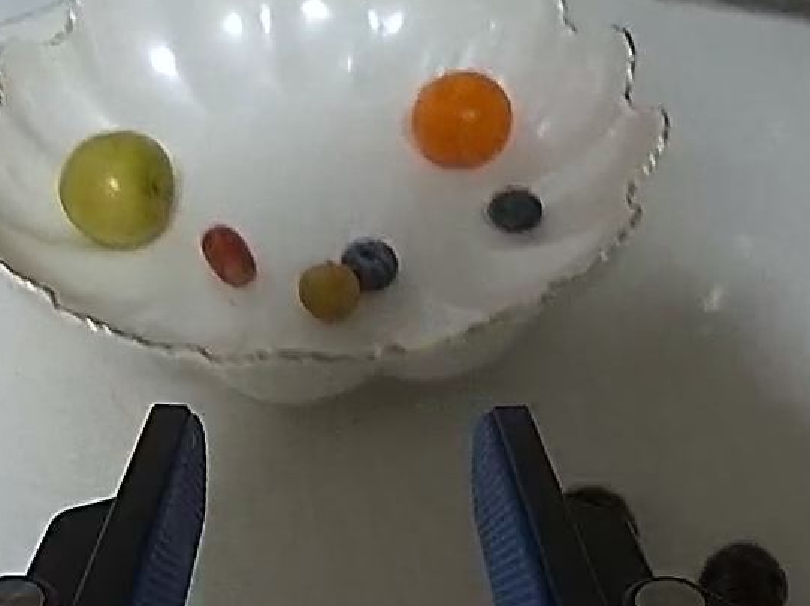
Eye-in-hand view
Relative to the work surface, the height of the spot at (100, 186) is 4.6 centimeters.
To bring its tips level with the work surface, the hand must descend 16.3 centimeters.
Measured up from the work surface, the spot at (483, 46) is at 3.9 centimeters.
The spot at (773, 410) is 0.0 centimeters above the work surface.
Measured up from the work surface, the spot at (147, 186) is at 4.1 centimeters.
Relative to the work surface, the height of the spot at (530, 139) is 2.3 centimeters.
